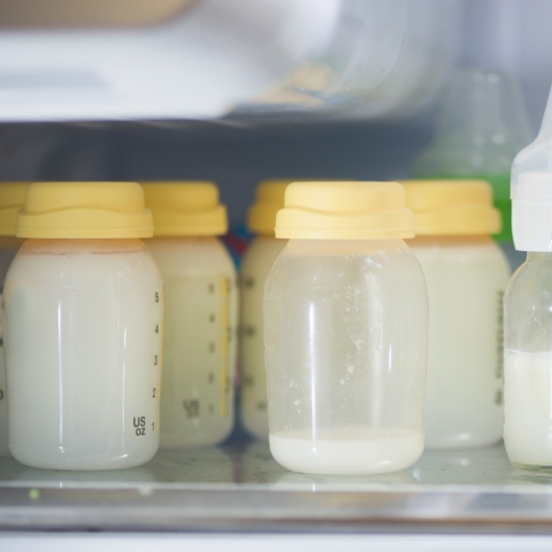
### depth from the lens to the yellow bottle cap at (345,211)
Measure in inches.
22.3 inches

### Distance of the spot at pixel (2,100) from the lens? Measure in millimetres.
531 millimetres

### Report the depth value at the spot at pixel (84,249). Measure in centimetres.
58.9 centimetres

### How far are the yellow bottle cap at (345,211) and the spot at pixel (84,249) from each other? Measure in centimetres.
10.3 centimetres

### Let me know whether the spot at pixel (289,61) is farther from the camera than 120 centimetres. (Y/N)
N

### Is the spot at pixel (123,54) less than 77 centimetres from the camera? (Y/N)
Y

